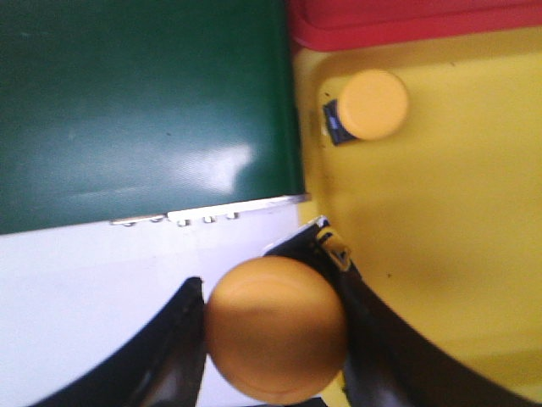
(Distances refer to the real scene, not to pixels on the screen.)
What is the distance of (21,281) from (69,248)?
0.043 meters

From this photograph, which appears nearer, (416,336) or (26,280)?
(416,336)

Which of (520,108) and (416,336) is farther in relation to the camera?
(520,108)

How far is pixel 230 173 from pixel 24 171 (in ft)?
0.376

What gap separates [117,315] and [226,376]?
232 mm

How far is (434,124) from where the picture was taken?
298 millimetres

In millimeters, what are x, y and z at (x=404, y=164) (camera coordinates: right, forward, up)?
(97, 299, 20)

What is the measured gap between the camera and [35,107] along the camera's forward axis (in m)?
0.232

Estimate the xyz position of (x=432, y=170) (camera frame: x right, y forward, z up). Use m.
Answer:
(0.117, 0.298, 0.017)

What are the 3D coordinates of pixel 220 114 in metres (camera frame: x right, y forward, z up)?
(-0.027, 0.232, 0.044)

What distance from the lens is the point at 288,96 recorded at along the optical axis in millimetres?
234

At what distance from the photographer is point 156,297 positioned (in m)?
0.307

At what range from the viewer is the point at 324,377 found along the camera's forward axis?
101mm

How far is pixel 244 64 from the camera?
231mm

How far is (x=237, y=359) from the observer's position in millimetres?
100

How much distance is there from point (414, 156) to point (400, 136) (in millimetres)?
17

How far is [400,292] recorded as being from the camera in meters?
0.302

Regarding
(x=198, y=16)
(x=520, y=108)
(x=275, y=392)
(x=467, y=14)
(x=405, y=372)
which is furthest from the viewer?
(x=520, y=108)

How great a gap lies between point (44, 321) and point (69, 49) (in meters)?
0.197

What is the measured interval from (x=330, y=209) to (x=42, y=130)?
7.41 inches

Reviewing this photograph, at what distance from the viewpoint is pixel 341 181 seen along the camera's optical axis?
0.300 m

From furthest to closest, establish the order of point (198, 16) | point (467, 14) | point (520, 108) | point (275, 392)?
1. point (520, 108)
2. point (467, 14)
3. point (198, 16)
4. point (275, 392)

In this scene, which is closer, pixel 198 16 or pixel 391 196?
pixel 198 16
